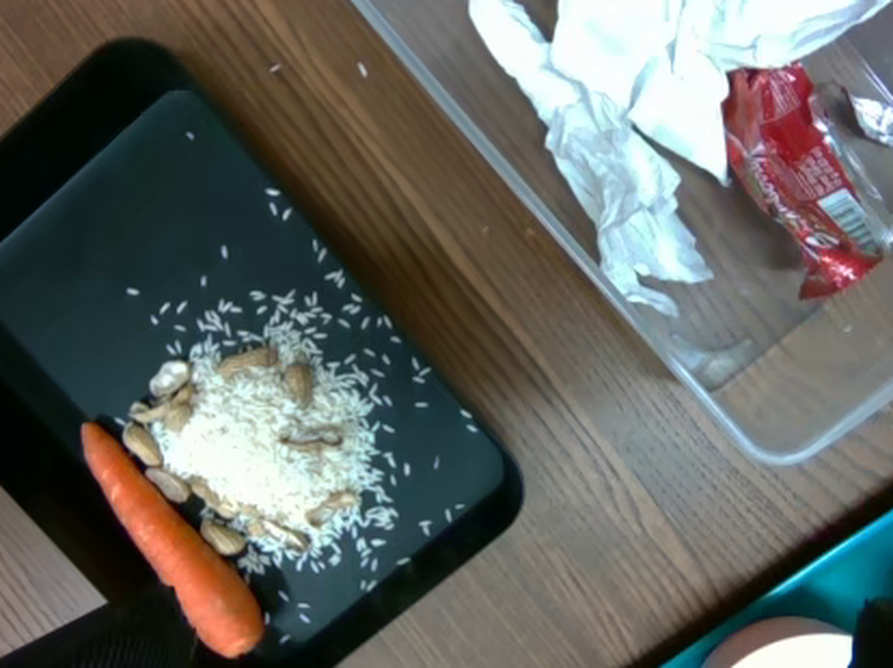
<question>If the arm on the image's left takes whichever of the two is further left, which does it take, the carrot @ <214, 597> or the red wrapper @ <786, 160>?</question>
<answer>the carrot</answer>
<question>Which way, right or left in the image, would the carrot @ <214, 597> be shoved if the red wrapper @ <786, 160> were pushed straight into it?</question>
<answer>left</answer>
